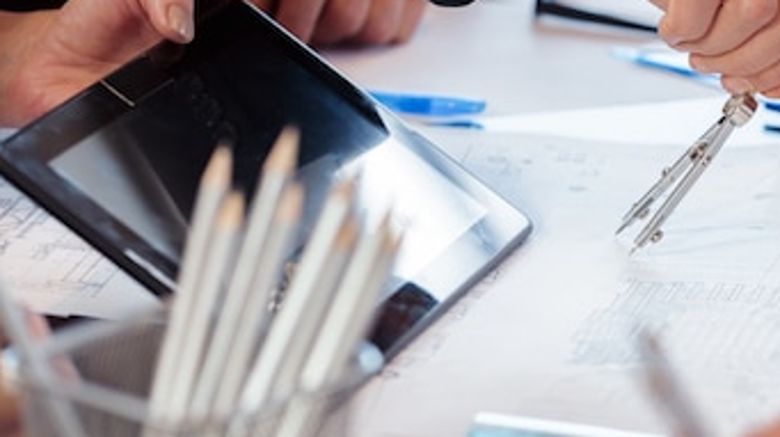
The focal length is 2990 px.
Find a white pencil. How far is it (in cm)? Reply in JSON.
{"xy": [51, 394], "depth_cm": 89.7}
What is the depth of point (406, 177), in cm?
124.2
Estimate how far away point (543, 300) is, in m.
1.217
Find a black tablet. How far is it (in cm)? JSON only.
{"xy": [245, 108], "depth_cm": 121.7}
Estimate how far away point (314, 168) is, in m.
1.210
